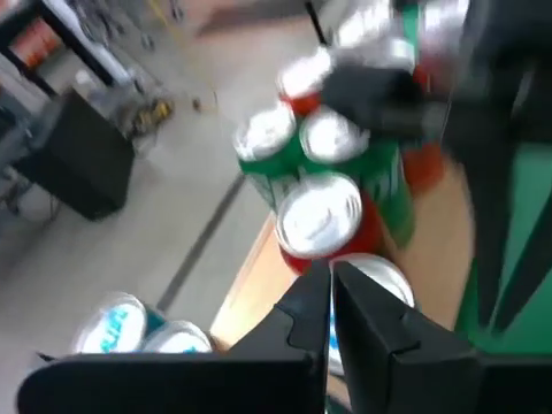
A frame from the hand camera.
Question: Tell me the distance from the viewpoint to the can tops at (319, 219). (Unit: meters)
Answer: around 0.203 meters

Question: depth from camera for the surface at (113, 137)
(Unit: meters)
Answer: around 2.493 meters

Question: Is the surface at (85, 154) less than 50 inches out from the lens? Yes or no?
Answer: no

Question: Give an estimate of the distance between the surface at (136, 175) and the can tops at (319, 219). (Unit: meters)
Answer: around 2.429 meters

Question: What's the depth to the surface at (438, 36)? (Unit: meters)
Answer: around 0.273 meters

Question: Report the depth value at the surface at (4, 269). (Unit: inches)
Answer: around 98.2 inches

